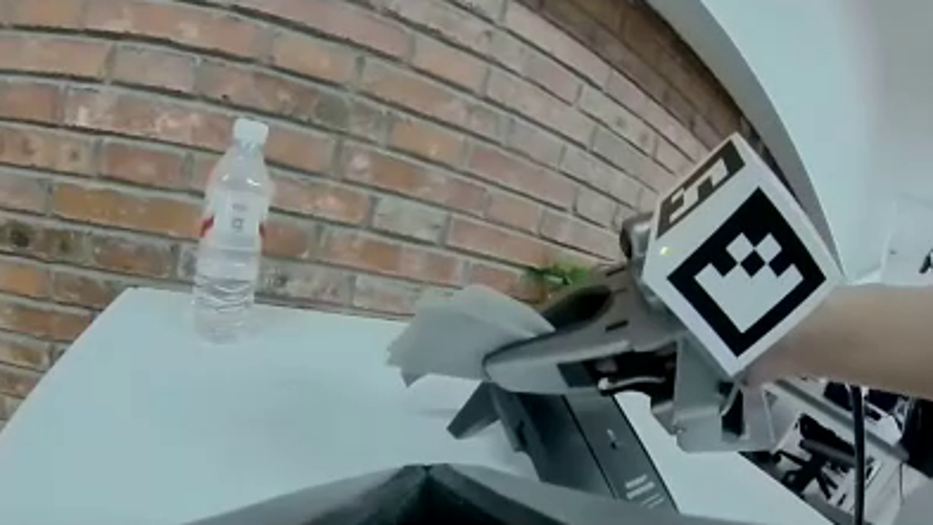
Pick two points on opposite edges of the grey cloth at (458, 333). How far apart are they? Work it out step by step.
Actual span ≈ 9.7 cm
Endpoints: (402, 375), (507, 297)
Span in pixels = √((507 − 402)² + (375 − 297)²) = 131 px
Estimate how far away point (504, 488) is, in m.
0.091
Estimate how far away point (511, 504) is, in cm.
7.9
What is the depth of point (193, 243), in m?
0.420
